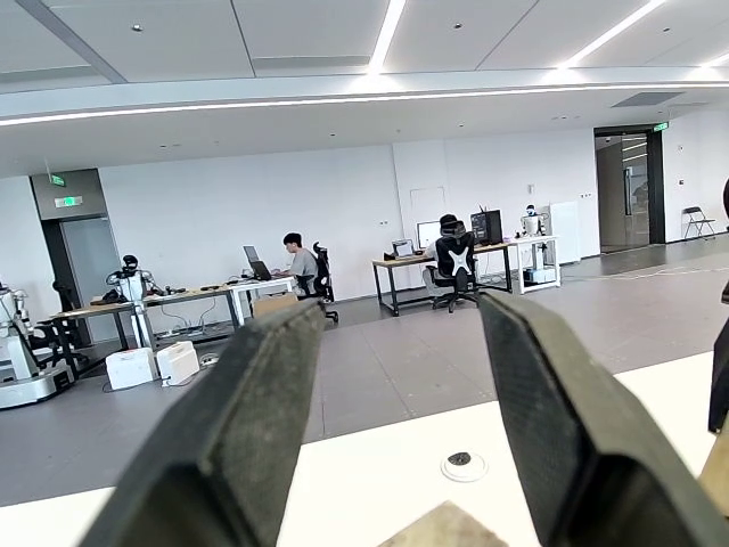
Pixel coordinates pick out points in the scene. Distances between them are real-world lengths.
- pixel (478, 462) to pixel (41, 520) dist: 20.1 inches.
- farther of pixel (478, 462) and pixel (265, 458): Pixel (478, 462).
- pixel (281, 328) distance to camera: 3.0 inches.
